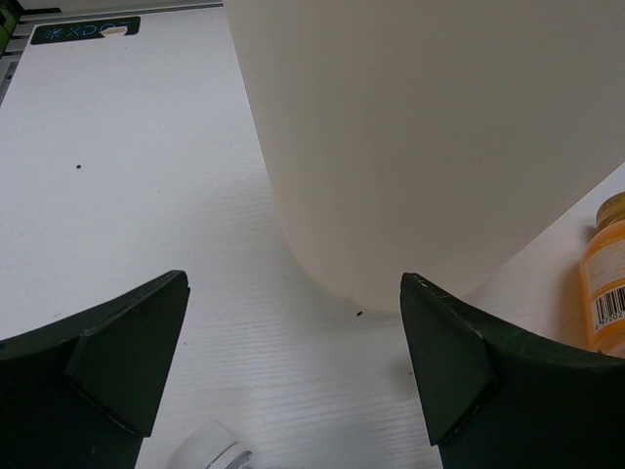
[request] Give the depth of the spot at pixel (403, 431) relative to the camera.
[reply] Estimated at 20.0 cm.
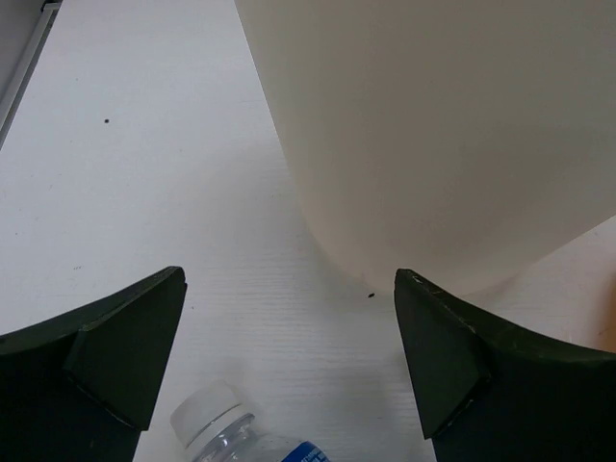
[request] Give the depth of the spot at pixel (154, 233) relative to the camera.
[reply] Estimated at 25.3 cm.
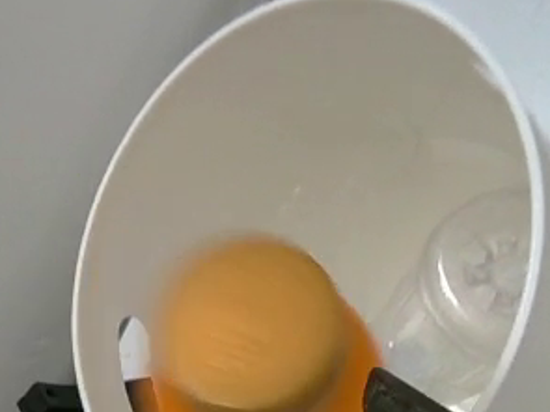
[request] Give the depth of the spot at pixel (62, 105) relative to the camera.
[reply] Estimated at 60.7 cm.
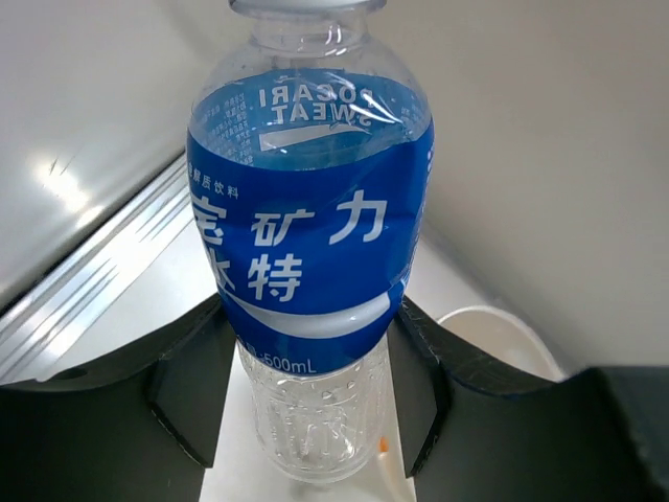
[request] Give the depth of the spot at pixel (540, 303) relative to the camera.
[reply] Estimated at 70.4 cm.
